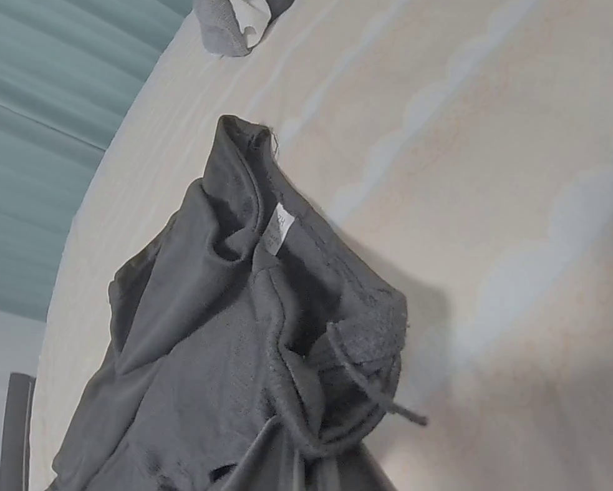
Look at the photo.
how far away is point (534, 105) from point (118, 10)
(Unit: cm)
Approximately 167.5 cm
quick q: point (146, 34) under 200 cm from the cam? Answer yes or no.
Yes
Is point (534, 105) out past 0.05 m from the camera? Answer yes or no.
Yes
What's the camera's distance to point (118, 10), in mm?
Approximately 1097 mm
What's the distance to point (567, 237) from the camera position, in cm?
Approximately 7.4 cm
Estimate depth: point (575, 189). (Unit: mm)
Approximately 75 mm
